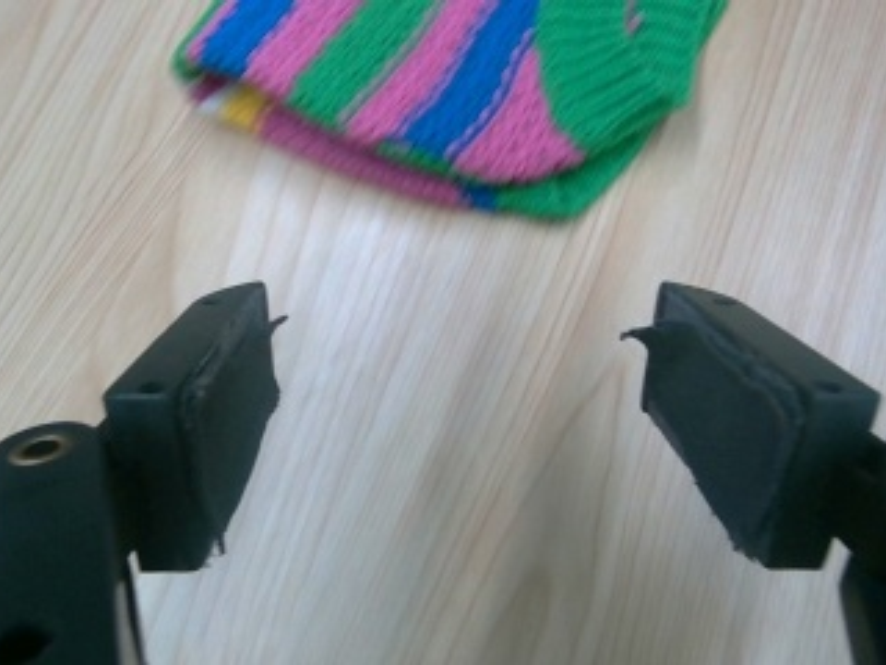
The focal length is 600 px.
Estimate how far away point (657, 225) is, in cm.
15.1
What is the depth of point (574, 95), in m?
0.156
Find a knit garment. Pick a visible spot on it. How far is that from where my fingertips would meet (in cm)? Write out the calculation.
Where the fingertips would meet: at (471, 343), depth ≈ 11.2 cm
Knit garment: at (485, 103), depth ≈ 16.0 cm
Ahead = object depth - fingertip depth = 16.0 - 11.2 = 4.8 cm
Right of the fingertips ≈ 0.8 cm
Down from the fingertips ≈ -6.3 cm
Straight-line distance = √(ahead² + right² + down²) = √(4.8² + 0.8² + (-6.3)²) = 8.0 cm
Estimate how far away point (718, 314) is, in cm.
9.0
